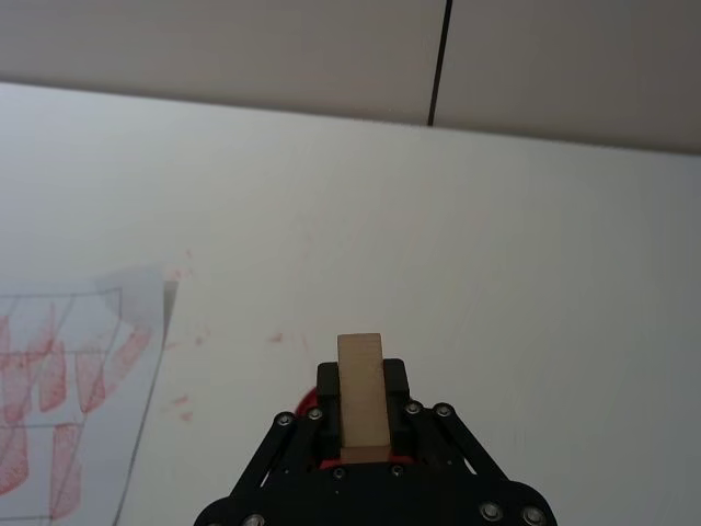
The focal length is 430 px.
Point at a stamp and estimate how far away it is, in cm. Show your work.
Location: (360, 392)
Endpoints: (340, 398), (386, 397)
Apparent size = √((386 − 340)² + (398 − 397)²) = 46 px
Actual size ≈ 1.6 cm
Distance = focal length × actual size / apparent size = 430 × 1.6 / 46 = 15.0 cm
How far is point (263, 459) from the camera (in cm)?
12.5
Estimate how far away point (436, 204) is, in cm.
31.3
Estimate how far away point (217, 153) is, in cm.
33.4
